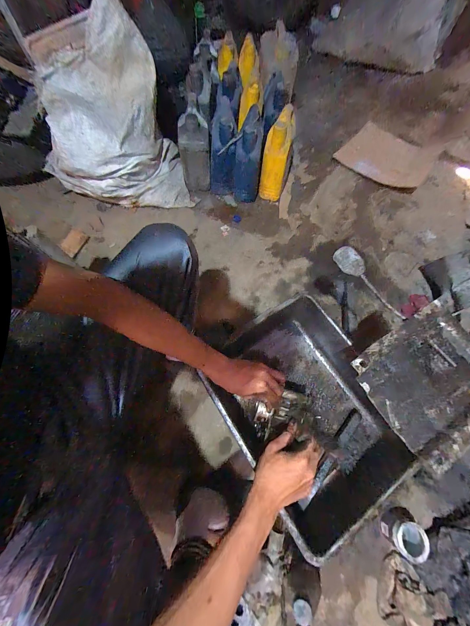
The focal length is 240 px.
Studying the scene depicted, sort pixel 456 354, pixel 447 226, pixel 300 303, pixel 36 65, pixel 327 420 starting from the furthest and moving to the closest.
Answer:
pixel 447 226 > pixel 36 65 > pixel 300 303 > pixel 327 420 > pixel 456 354

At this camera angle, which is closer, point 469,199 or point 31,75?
point 31,75

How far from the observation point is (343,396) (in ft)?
1.892

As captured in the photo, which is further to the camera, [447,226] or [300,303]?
[447,226]

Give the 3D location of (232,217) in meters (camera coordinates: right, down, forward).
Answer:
(-0.008, -0.398, 0.961)

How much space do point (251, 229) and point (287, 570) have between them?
98.4 cm

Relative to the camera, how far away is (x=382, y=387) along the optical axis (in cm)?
38.0

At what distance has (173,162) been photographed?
2.962 feet

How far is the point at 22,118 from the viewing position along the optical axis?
767mm

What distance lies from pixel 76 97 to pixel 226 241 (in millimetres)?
640

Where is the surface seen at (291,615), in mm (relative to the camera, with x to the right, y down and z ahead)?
(131, 689, 572)

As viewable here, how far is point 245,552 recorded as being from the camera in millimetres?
296

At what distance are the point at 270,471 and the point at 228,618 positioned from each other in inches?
5.51

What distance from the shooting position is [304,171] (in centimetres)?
106.5

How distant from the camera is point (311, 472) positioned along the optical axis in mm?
352

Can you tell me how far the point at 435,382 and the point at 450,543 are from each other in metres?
0.540

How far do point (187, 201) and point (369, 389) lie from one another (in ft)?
3.027

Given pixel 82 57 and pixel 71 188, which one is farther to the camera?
pixel 71 188

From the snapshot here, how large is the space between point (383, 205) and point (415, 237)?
0.217m

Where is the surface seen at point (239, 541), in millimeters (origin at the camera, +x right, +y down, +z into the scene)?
(7, 276, 299)

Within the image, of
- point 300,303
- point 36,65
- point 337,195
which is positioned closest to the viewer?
point 300,303

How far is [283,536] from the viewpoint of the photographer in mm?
573

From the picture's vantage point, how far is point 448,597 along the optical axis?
593 millimetres
